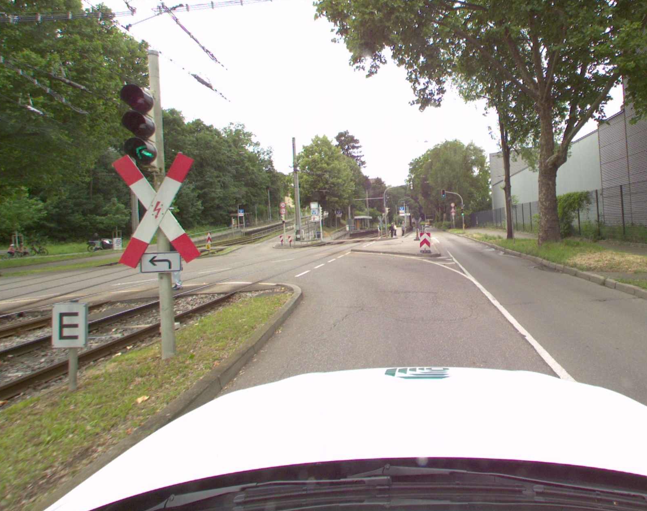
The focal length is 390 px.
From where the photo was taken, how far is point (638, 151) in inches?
693

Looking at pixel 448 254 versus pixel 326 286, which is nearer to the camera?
pixel 326 286

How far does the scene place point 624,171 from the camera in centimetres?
1912

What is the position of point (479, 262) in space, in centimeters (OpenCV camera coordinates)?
(608, 32, 1453)

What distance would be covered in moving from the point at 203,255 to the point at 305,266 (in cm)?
1087

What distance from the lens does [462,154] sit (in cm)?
6510

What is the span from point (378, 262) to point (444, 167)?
166 feet

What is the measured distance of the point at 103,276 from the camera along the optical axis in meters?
20.0

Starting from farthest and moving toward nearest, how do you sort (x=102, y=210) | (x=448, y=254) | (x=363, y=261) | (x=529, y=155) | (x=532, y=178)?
(x=102, y=210) → (x=532, y=178) → (x=529, y=155) → (x=448, y=254) → (x=363, y=261)

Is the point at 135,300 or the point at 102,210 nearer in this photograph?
the point at 135,300

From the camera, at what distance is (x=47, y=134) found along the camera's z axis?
82.9 ft

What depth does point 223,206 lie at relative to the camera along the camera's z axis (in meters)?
71.4

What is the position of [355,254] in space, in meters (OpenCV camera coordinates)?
(1.85, -0.08, 21.26)

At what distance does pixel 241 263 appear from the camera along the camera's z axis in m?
21.0

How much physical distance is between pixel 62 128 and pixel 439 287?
27.5 metres

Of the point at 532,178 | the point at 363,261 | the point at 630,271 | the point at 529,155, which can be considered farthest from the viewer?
the point at 532,178

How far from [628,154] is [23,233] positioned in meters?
59.6

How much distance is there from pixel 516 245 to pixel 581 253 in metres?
6.22

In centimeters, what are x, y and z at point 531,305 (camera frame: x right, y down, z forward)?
(379, 93, 668)

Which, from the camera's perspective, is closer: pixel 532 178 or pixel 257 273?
pixel 257 273

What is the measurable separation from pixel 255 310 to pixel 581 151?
94.2 ft

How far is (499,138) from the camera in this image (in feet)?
76.2

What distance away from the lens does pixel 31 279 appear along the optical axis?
21.4 metres
